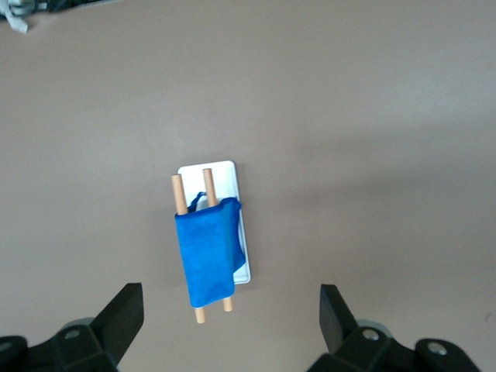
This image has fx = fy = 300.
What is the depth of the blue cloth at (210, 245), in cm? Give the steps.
Physical span ≈ 14.9 cm
Opposite edges: (207, 208), (215, 300)
Apparent span = √((215 - 207)² + (300 - 208)²) = 92 px
Depth = focal length × physical span / apparent span = 300 × 14.9 / 92 = 48.6 cm
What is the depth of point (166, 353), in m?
0.633
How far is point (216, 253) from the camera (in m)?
0.471
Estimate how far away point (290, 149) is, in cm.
55.3
